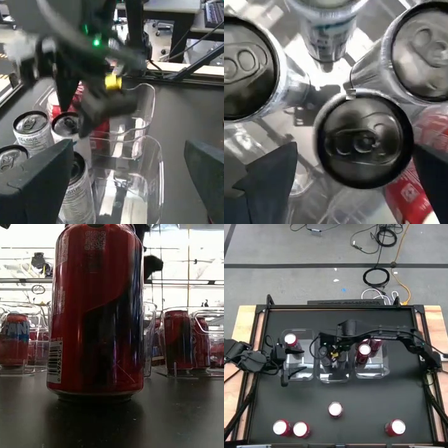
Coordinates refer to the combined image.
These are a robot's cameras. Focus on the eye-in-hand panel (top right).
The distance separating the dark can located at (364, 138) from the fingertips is 0.009 metres.
